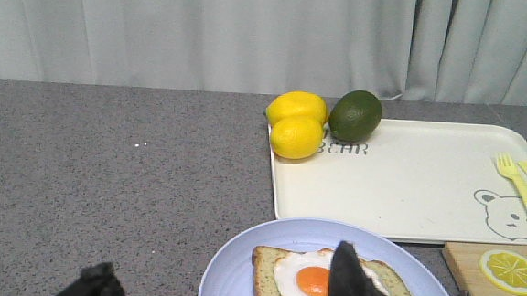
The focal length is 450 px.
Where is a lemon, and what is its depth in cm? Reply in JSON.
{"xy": [503, 267], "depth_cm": 44.7}
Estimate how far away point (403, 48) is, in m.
0.710
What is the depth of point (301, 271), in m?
0.411
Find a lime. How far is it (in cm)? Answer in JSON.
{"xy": [357, 112], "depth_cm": 61.6}
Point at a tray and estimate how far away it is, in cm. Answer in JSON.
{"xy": [422, 183], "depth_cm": 58.3}
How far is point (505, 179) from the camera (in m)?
0.596
